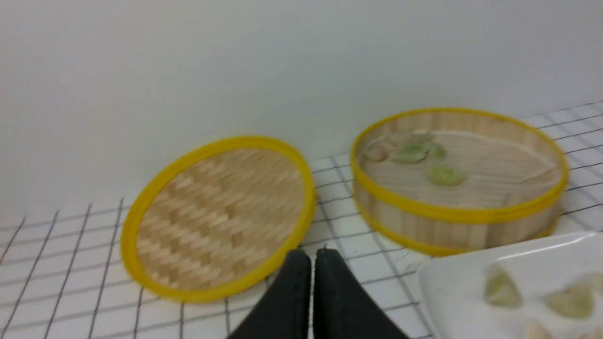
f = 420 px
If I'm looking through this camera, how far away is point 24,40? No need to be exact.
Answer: 50 cm
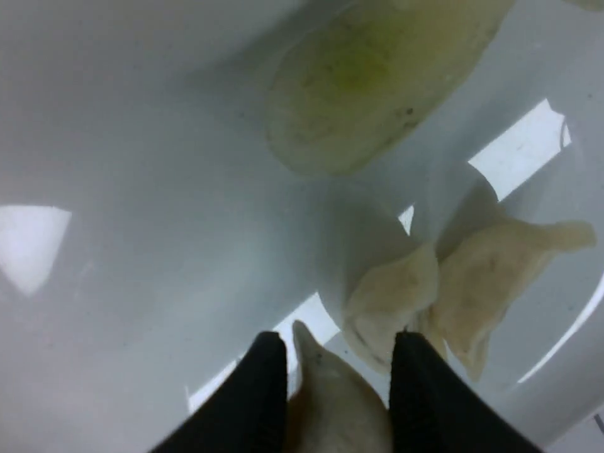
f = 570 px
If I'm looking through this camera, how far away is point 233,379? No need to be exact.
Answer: 9 cm
